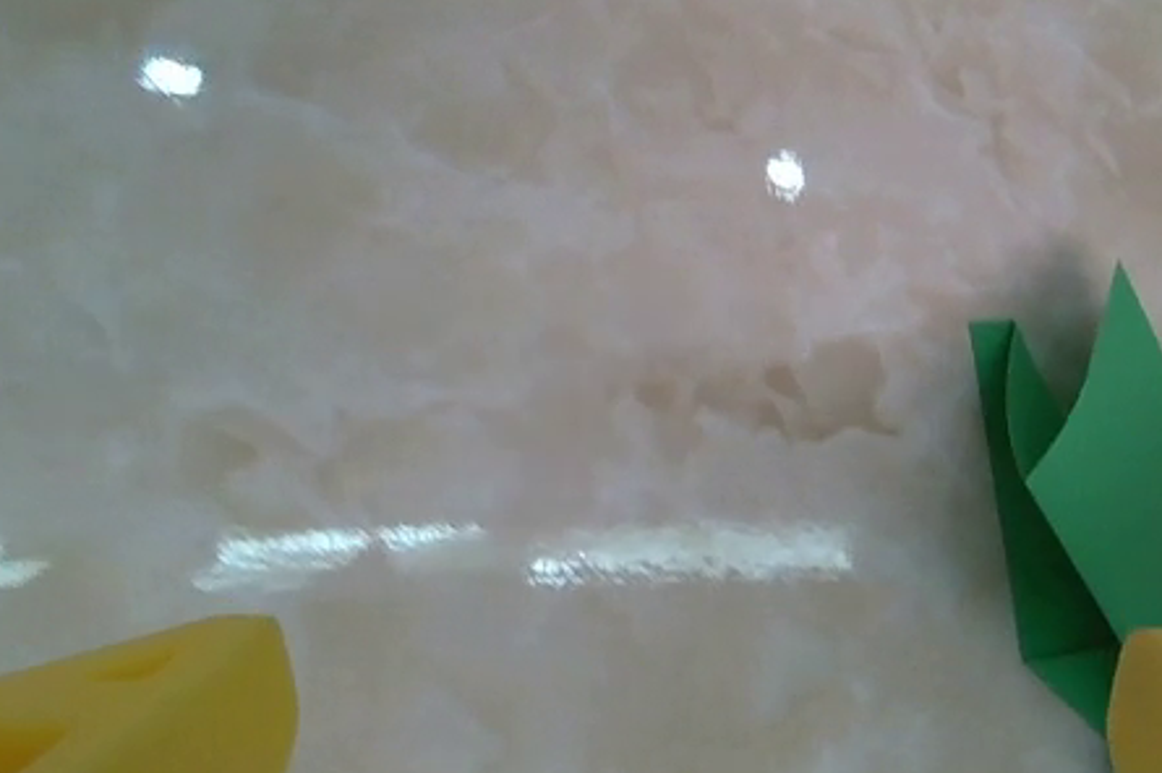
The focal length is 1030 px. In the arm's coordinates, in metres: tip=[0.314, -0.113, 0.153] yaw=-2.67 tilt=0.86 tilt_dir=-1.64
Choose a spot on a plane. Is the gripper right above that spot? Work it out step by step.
Plane: pixel (1129, 500)
Going straight down, the gripper lands at: (357, 607)
Offset right in the picture ≈ 0.202 m
Offset up in the picture ≈ 0.027 m
Picture right, in the arm's axes = (cos(yaw), sin(yaw)) = (cos(-2.67), sin(-2.67)) = (-0.891, -0.454)
Picture up, in the arm's axes = (-sin(yaw), cos(yaw)) = (0.454, -0.891)
Move = offset right × picture right + offset up × picture up = 0.202 × (-0.891, -0.454) + 0.027 × (0.454, -0.891) = (-0.168, -0.116) m
Target = tip + move = (0.314, -0.113) + (-0.168, -0.116) = (0.146, -0.229) m
Length of the move = √((-0.168)² + (-0.116)²) = 0.204 m
Lined up (within 0.02 m)? 0.204 ≥ 0.02, so no
